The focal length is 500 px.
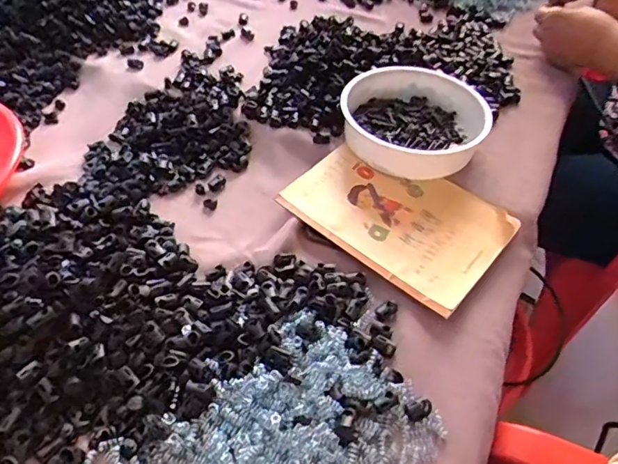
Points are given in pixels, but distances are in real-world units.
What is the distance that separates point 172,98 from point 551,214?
61.0 cm

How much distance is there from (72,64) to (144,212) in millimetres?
297

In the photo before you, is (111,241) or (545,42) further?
(545,42)

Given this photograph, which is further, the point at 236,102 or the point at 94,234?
the point at 236,102

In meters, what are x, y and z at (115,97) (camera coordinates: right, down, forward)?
(-0.247, -0.172, 0.637)

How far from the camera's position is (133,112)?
0.61 metres

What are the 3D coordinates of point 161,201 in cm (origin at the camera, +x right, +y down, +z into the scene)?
(-15.6, -3.2, 52.7)

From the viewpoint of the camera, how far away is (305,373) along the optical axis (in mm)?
390

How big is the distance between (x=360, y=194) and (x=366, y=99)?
0.17 m

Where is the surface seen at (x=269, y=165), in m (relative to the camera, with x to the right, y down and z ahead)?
(-0.046, -0.077, 0.578)

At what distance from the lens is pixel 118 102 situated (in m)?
0.63

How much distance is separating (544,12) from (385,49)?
27.0 centimetres

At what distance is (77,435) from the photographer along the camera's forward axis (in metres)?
0.37

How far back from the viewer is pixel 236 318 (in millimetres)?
419

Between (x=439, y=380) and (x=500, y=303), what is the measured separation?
102 mm

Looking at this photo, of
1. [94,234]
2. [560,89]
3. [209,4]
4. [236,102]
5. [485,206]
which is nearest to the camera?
[94,234]

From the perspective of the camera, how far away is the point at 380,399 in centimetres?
38.6

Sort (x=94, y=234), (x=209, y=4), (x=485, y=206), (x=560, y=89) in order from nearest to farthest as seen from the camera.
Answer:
(x=94, y=234), (x=485, y=206), (x=560, y=89), (x=209, y=4)

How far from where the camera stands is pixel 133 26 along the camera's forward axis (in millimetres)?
705

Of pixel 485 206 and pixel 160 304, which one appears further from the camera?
pixel 485 206

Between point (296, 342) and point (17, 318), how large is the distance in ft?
0.71

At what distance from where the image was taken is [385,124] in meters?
0.60

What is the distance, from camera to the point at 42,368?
0.38m
